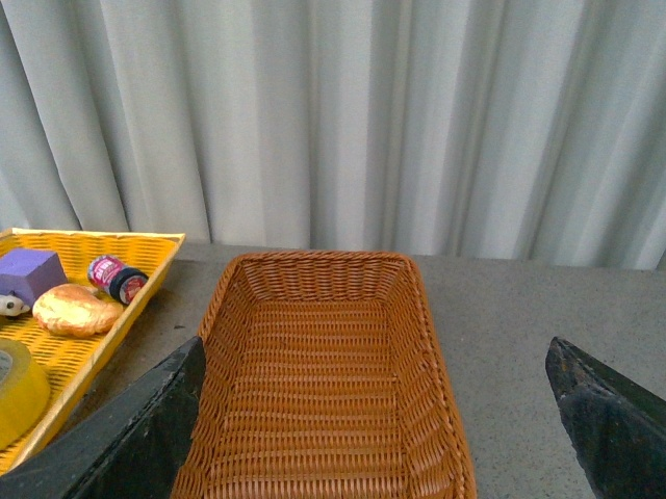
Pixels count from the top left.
Would a small rightward shift of the gripper, as seen by the wrist camera, take it toward or away from the tape at (x=24, y=384)?

away from

To centre the tape at (x=24, y=384) in the shot, which way should the camera pan, right or left?

left

